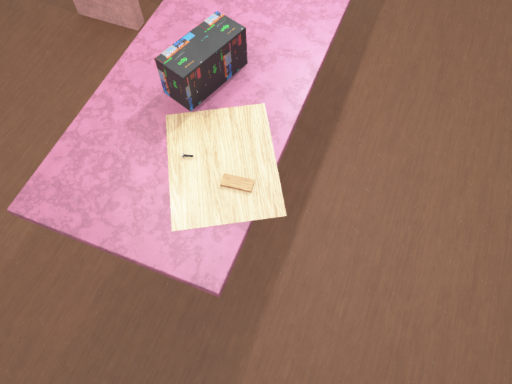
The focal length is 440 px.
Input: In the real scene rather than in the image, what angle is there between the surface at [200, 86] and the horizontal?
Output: 90 degrees
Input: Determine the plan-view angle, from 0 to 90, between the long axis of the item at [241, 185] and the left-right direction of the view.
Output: 14 degrees
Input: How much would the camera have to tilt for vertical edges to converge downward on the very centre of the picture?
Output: 29 degrees
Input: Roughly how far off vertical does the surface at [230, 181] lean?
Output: 90 degrees
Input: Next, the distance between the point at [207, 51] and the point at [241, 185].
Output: 14.6 inches
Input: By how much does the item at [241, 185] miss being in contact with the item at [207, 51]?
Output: 9.1 inches
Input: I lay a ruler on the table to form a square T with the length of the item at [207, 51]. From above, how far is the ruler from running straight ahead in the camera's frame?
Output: 49 degrees
